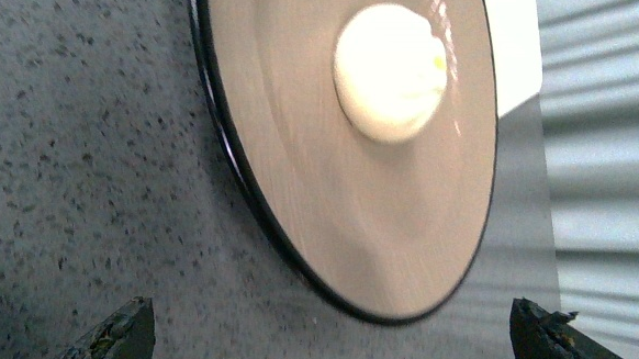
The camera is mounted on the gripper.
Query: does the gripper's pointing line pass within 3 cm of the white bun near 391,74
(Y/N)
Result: N
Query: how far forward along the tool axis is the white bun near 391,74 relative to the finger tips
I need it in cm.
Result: Depth-wise, along the approach, the white bun near 391,74 lies in front of the fingers by 10.0 cm.
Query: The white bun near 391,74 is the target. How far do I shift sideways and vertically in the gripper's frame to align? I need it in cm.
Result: Aligning the claw with the white bun near 391,74 in the end effector's frame takes 3.2 cm right and 3.1 cm up.
